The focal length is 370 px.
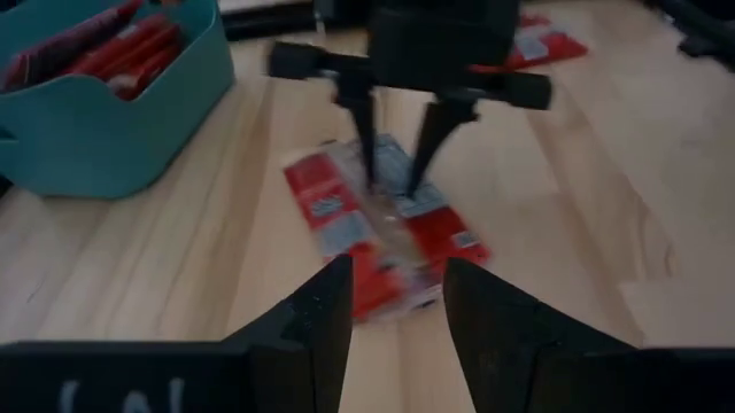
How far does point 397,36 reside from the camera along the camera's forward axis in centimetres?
17.5

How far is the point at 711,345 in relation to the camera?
0.20m

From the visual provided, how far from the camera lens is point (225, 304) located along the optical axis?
9.90 inches

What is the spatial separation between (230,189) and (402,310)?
0.624ft

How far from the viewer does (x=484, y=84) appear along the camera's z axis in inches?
8.86

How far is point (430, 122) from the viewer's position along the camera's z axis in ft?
0.80

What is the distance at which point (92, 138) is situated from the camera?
28.8 cm

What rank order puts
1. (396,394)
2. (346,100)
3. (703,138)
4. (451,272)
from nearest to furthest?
(451,272) → (396,394) → (346,100) → (703,138)

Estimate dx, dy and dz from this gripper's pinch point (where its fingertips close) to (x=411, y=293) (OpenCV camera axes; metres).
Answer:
(0.015, 0.032, 0.118)

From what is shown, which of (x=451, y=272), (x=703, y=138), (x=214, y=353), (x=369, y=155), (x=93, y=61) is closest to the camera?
(x=214, y=353)

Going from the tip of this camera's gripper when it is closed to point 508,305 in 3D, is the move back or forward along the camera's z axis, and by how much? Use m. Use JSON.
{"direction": "back", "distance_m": 0.037}

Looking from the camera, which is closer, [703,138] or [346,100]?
[346,100]

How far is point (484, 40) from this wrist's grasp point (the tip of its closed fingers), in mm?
124

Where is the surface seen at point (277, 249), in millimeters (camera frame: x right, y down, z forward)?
(-69, 30, 278)

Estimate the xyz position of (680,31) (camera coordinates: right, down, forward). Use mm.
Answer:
(352, -202, 417)

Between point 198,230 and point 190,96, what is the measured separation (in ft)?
0.50

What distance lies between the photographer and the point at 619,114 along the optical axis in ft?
1.10

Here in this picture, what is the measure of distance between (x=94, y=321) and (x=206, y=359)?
0.948 feet

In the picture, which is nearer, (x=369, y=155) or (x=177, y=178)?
(x=369, y=155)

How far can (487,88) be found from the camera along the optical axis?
0.23m

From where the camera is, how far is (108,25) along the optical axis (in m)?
0.36

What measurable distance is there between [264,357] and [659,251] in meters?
0.28

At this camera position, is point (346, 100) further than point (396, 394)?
Yes

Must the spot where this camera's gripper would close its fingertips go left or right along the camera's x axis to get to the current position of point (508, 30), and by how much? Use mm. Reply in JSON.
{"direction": "right", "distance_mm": 55}

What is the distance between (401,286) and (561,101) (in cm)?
25.6

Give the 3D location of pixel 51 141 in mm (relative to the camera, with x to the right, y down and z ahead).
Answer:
(-242, -52, 279)

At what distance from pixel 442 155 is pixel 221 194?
19.7 cm
